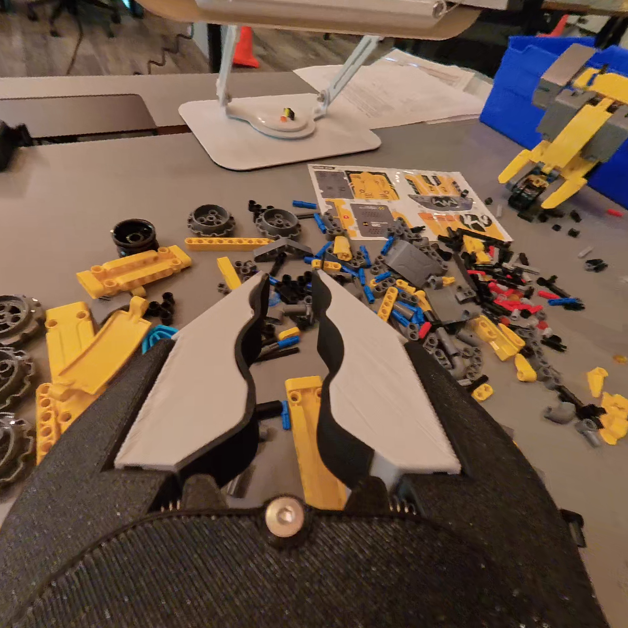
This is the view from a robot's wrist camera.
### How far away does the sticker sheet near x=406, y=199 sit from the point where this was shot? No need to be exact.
0.36 m

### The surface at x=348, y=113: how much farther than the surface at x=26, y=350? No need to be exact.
0.28 m

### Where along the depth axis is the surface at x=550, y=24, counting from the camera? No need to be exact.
2.19 m

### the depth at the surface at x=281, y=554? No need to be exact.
0.05 m

